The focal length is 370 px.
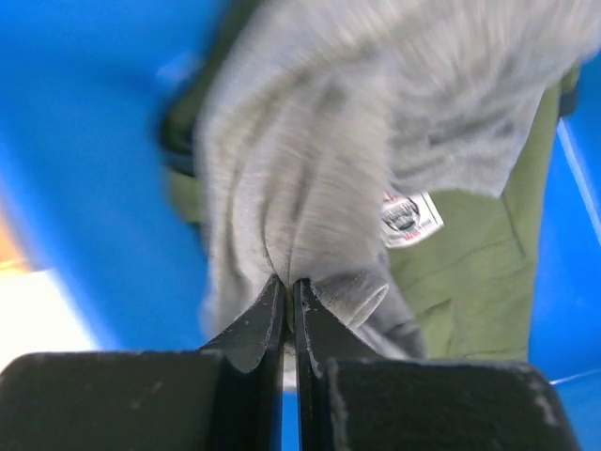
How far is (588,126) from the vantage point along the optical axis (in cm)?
21.4

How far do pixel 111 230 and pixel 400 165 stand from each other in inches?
6.18

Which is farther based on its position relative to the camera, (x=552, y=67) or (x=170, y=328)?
(x=170, y=328)

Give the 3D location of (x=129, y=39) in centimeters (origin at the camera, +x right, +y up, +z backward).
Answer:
(-9.6, 10.5, -20.3)

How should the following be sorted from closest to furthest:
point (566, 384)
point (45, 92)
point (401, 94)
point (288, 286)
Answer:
point (288, 286) → point (401, 94) → point (45, 92) → point (566, 384)

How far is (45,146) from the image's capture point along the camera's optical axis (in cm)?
17.7

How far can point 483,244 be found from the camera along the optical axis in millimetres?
229

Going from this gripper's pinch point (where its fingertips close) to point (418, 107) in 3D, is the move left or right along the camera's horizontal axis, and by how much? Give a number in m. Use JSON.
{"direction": "right", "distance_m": 0.059}

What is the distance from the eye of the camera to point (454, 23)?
0.153m

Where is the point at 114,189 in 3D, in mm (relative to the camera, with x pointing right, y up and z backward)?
(-105, 22, -206)

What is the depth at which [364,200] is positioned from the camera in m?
0.144

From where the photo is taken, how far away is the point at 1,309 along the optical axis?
34.8cm

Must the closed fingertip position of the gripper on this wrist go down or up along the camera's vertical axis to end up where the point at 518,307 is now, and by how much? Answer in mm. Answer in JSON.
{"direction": "down", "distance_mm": 33}

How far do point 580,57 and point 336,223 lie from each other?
141mm

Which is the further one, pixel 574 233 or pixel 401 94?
pixel 574 233

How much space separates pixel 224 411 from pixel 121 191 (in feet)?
0.672

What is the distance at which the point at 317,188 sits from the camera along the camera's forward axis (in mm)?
142

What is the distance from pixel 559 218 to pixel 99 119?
0.291m

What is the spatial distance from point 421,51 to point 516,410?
0.520 feet

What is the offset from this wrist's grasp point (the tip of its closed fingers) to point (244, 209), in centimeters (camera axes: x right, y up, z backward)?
(-1.9, 2.8, -0.1)

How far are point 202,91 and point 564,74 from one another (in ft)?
0.673

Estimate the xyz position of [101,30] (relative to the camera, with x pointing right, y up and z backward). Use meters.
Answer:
(-0.101, 0.101, -0.185)

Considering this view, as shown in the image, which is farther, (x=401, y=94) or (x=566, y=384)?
(x=566, y=384)

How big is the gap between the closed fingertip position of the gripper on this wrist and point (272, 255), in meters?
0.015

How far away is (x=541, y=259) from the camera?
24.4 cm

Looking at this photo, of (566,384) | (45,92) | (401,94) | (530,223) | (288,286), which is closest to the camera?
(288,286)

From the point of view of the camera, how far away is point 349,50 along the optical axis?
0.498ft
